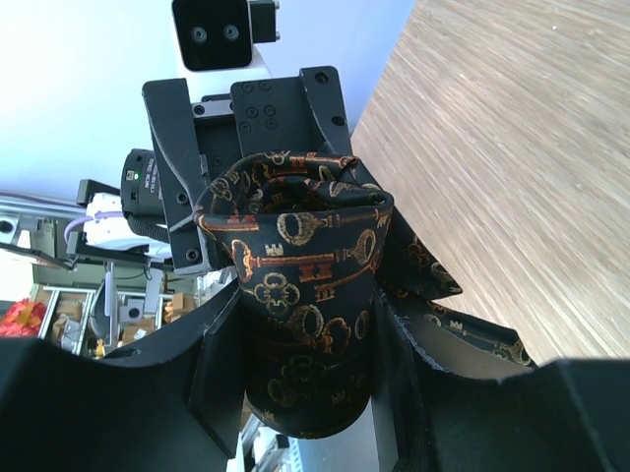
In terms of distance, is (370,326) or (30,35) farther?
(30,35)

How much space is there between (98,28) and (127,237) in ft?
1.185

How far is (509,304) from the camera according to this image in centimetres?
37.2

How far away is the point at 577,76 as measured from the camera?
0.338 meters

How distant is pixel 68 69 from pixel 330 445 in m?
0.747

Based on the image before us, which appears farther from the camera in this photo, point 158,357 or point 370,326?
point 370,326

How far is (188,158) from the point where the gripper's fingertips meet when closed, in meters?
0.083

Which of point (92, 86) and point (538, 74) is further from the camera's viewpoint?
point (92, 86)

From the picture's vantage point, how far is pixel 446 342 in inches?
3.23

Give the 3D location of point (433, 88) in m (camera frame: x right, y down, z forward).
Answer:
(0.158, -0.200, 0.519)

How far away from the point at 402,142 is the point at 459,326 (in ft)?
1.583

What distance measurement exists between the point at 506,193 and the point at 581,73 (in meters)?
0.121

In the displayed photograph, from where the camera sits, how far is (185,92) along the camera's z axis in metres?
0.197

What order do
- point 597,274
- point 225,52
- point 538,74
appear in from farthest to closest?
point 538,74
point 597,274
point 225,52

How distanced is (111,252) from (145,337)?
1.581ft

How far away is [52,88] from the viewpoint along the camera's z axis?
616mm

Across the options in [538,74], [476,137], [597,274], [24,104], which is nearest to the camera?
[597,274]

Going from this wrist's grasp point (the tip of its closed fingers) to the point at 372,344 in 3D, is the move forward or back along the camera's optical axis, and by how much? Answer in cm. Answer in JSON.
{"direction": "back", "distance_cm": 2.5}

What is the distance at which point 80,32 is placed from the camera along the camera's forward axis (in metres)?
0.571

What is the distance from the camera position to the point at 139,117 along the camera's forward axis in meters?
0.676

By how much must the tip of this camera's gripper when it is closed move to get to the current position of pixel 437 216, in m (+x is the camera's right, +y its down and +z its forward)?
(0.154, -0.041, 0.331)

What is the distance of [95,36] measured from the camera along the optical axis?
0.578 m

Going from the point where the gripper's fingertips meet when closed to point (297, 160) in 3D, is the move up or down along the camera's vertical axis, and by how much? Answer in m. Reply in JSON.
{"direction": "up", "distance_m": 0.044}

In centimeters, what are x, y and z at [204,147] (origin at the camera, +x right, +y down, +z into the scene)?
(-6.0, -4.7, 20.4)

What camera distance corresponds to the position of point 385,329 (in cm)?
10.8

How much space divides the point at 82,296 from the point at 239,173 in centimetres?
383.9

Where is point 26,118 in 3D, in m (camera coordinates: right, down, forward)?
(-0.487, -0.197, 0.639)
